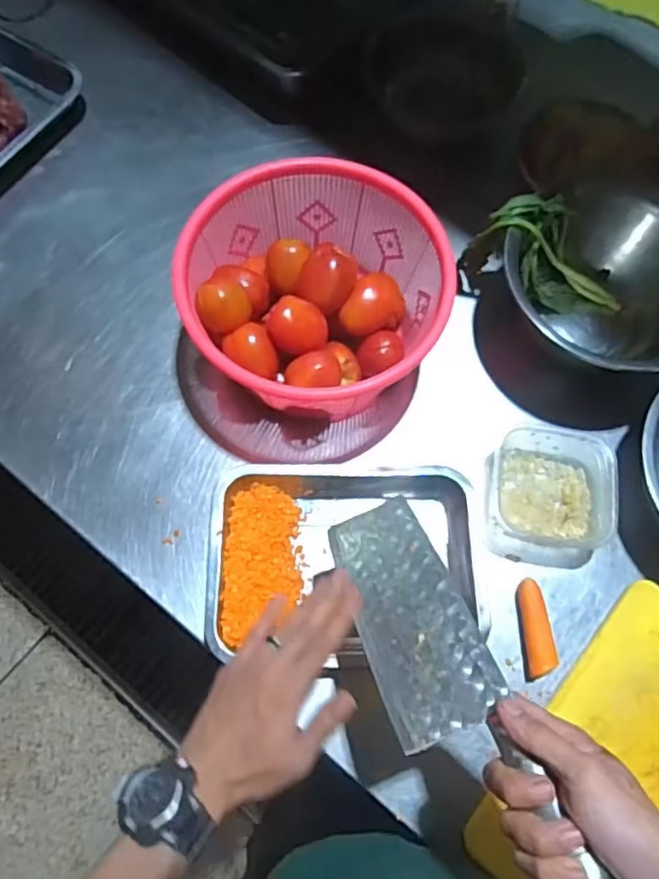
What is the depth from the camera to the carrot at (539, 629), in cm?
58.0
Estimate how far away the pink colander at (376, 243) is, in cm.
62.7
